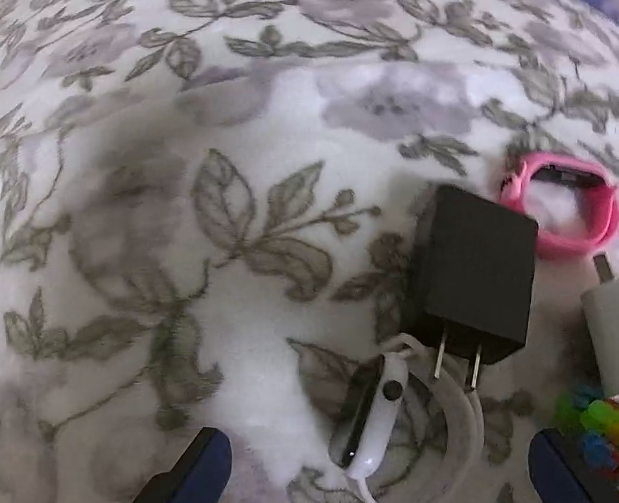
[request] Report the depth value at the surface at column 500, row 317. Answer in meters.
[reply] From the lens, the surface at column 500, row 317 is about 0.109 m away.
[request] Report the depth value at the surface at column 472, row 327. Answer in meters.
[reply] From the lens, the surface at column 472, row 327 is about 0.107 m away.
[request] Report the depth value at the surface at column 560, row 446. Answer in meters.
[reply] From the lens, the surface at column 560, row 446 is about 0.078 m away.
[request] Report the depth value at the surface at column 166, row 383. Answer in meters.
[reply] From the lens, the surface at column 166, row 383 is about 0.134 m away.
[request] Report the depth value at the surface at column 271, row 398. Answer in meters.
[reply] From the lens, the surface at column 271, row 398 is about 0.132 m away.
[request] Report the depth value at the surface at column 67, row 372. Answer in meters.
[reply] From the lens, the surface at column 67, row 372 is about 0.136 m away.
